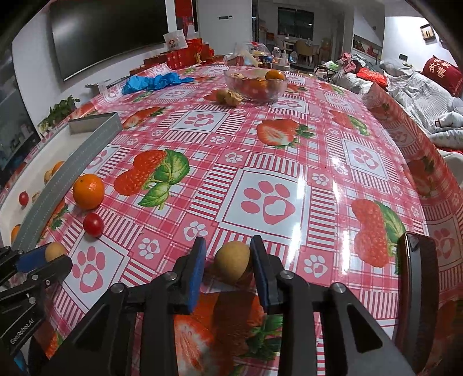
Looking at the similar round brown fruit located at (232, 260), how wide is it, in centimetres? 2.6 cm.
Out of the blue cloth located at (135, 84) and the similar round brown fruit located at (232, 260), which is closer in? The similar round brown fruit.
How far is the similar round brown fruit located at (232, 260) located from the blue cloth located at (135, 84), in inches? 22.8 in.
